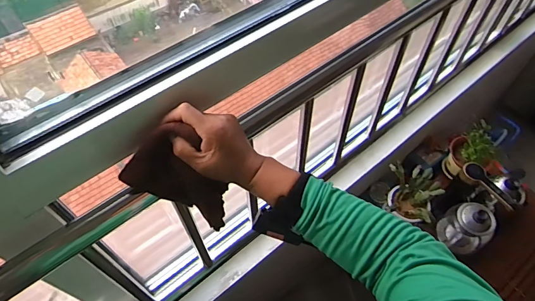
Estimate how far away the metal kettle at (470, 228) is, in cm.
101.3
